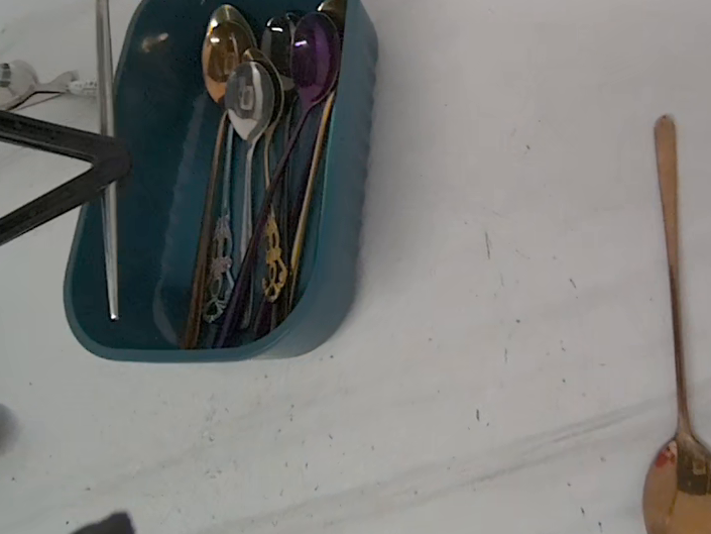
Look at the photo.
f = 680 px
Can you tell how far point (694, 469) is from the camera in m? A rough figure will do. Tell me briefly.
I'd say 0.29 metres.
does point (322, 113) sit further than 0.8 metres away from the lens
no
Farther one, point (287, 0) or point (603, 191)? Tell me briefly.
The farther one is point (287, 0).
What's the depth of point (79, 262) in this frame in m? A rough figure will do. Tell me briefly.
Estimated at 0.41 metres.
Looking at this photo, what's the depth of point (112, 340) in m? A rough figure will do. Tell me briefly.
Its depth is about 0.41 metres.
